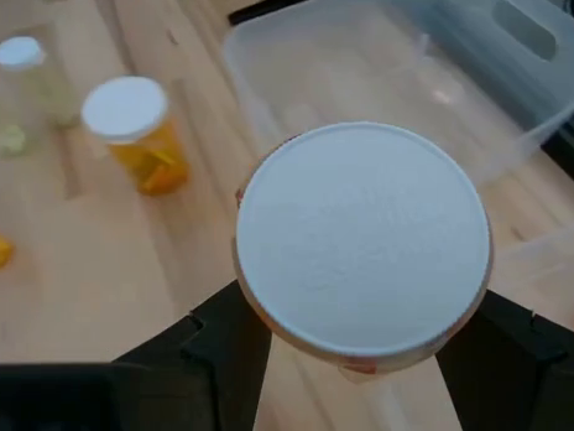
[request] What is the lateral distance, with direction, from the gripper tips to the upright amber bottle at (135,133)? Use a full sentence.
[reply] The left/right displacement of the upright amber bottle at (135,133) relative to the tool tip is 108 millimetres left.
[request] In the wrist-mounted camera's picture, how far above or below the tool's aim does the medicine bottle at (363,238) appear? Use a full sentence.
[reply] For the arm to point straight at the medicine bottle at (363,238), its up/down shift in the gripper's own frame is 27 millimetres up.
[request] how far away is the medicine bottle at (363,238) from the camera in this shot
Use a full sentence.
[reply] The image puts the medicine bottle at (363,238) at a depth of 69 millimetres.
